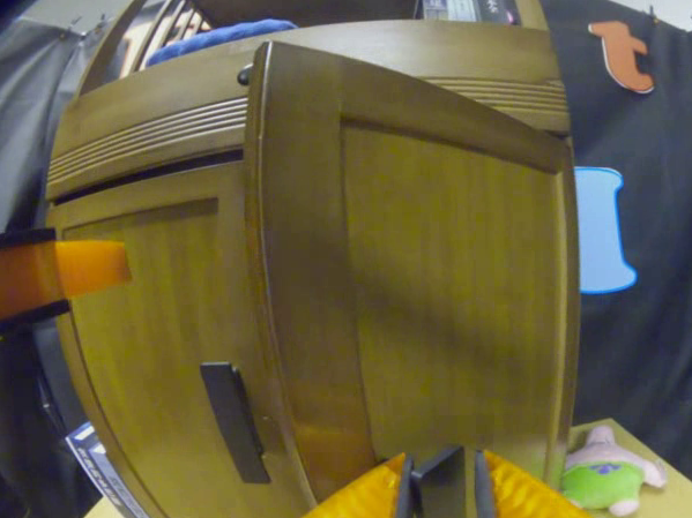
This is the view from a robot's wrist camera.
Operator: I want to know how far the surface at (x=195, y=336) is from the camera. Give it in cm.
Robot: Close to 32.2 centimetres.
Operator: Say whether the surface at (x=582, y=321) is located less than 100 centimetres from the camera that shot this. (Y/N)
Robot: Y.
Operator: Checking: how far is the surface at (x=582, y=321) from the surface at (x=172, y=173) in cm?
Robot: 80.8 centimetres or so.
Operator: How long would a straight line from the surface at (x=614, y=345) to the surface at (x=205, y=265) be in cm?
Robot: Looks like 84.6 centimetres.
Operator: Work out whether the surface at (x=205, y=265) or the surface at (x=664, y=329) is the more distant one.
Robot: The surface at (x=664, y=329) lies farther out.
Operator: Find the distance between the surface at (x=570, y=55) and the camera. Give it in cm.
Robot: Maybe 66.3 centimetres.
Operator: between the surface at (x=614, y=345) and the surface at (x=172, y=173) which is further from camera
Robot: The surface at (x=614, y=345) is the farther one.
Operator: Measure the straight-line distance from the surface at (x=195, y=336) to the surface at (x=570, y=55). Give it in cm.
Robot: Around 98.8 centimetres.
